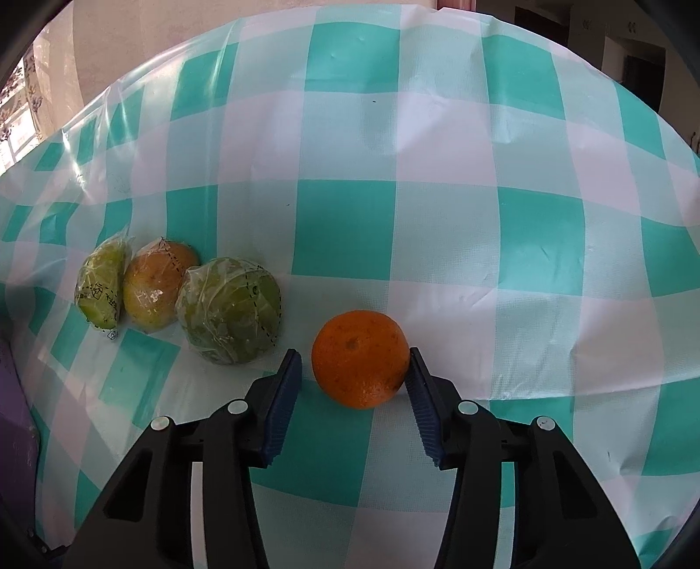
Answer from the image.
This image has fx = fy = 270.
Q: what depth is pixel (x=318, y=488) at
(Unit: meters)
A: 0.092
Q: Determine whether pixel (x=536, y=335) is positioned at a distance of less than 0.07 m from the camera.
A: No
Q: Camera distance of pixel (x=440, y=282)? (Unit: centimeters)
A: 13.2
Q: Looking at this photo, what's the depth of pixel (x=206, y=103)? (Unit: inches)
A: 5.3
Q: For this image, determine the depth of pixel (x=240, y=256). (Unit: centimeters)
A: 16.0
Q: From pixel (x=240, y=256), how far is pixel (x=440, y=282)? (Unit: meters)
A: 0.120
